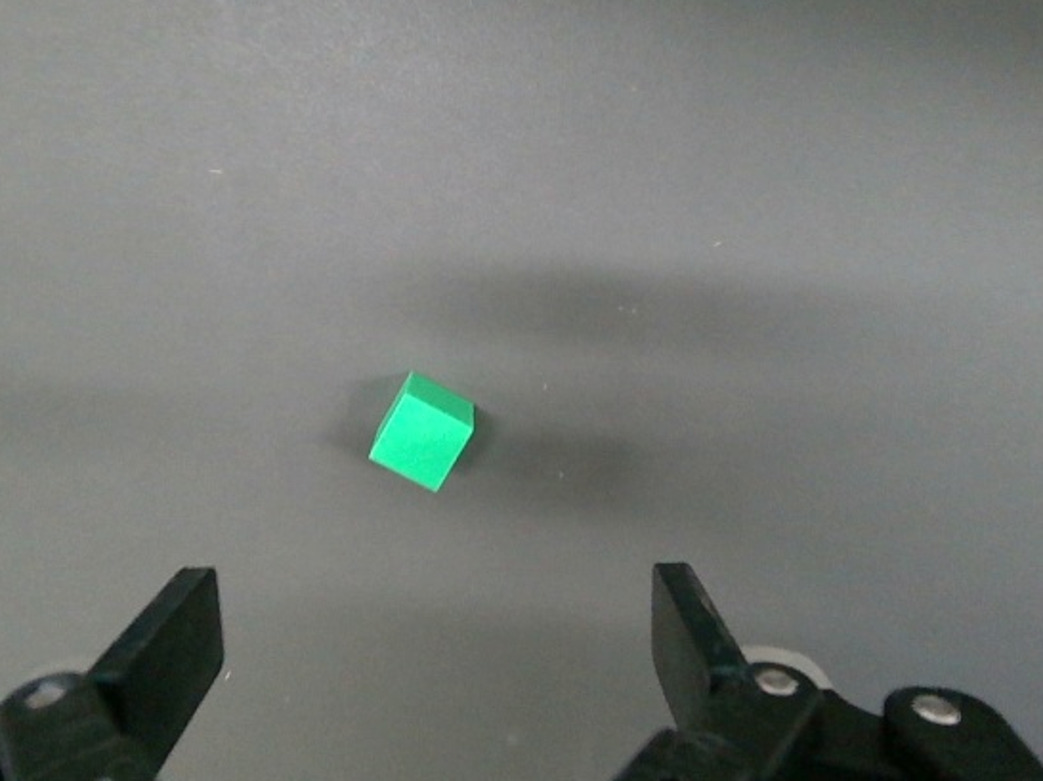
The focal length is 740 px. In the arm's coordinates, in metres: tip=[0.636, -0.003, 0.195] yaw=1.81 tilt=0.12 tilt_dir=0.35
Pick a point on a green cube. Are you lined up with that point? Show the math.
Green cube: at (421, 434)
Where the gripper would land: (458, 380)
Error right in the image ≈ -0.016 m
Error up in the image ≈ -0.015 m
Image right, in the arm's axes = (cos(yaw), sin(yaw)) = (cos(1.81), sin(1.81)) = (-0.237, 0.972)
Image up, in the arm's axes = (-sin(yaw), cos(yaw)) = (-0.972, -0.237)
Move = error right * image right + error up * image up = -0.016 * (-0.237, 0.972) + (-0.015) * (-0.972, -0.237) = (0.018, -0.012) m
Goal = tip + move = (0.636, -0.003) + (0.018, -0.012) = (0.654, -0.015) m
Length of the move = sqrt(0.018^2 + (-0.012)^2) = 0.022 m
Lined up (within 0.02 m)? 0.022 >= 0.02, so no
